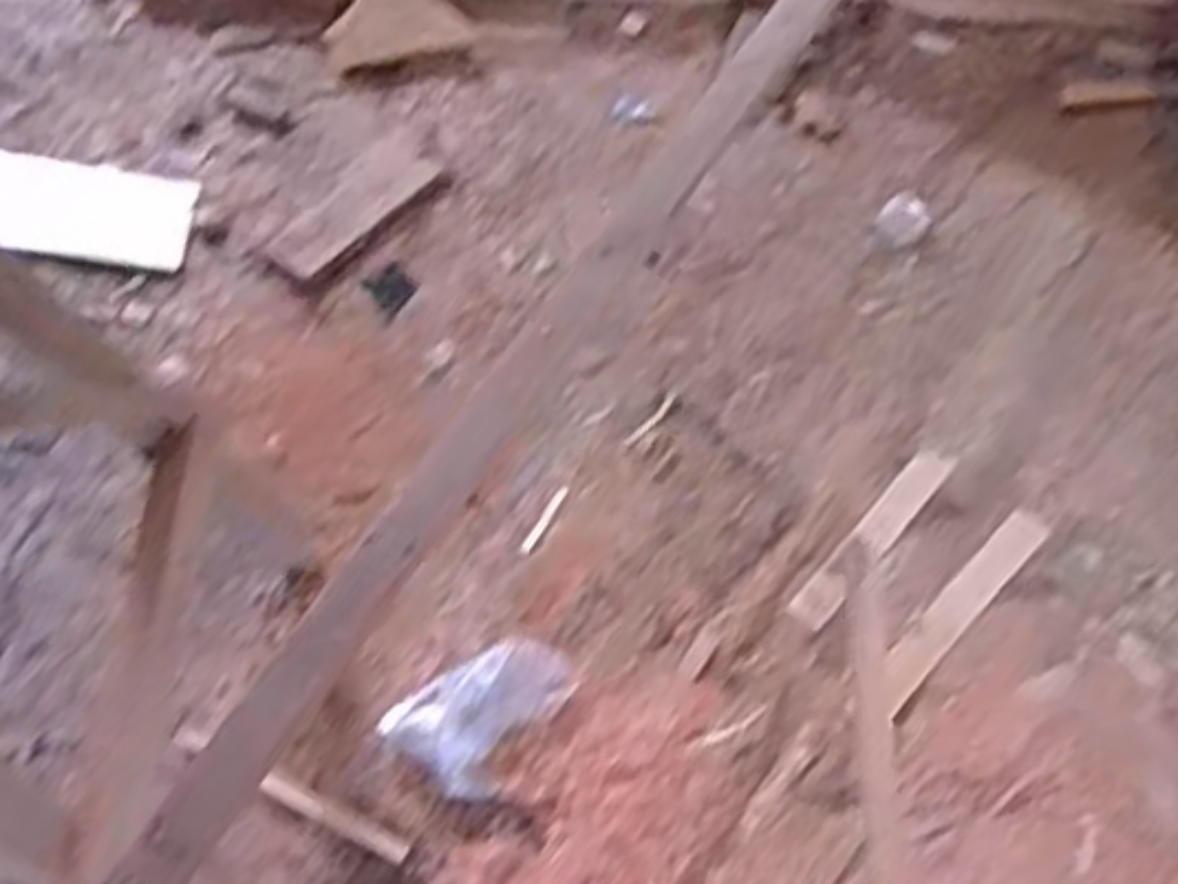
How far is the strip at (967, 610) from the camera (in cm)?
165.8
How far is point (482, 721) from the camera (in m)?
1.577
